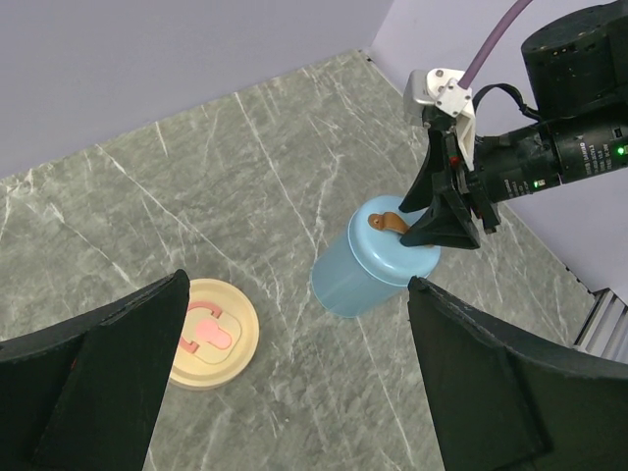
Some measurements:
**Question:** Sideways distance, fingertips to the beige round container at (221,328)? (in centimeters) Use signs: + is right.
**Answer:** -9.5

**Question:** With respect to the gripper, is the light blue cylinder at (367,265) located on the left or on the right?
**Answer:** right

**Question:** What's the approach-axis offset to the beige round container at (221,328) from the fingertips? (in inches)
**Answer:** 4.2

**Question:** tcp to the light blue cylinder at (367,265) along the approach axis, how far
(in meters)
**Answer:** 0.160

